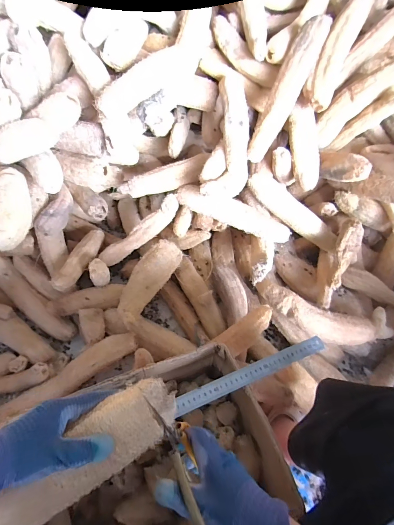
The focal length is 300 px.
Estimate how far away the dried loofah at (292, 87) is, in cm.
81.8
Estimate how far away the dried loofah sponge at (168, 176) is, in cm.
86.8
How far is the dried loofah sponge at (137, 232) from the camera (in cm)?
91.5
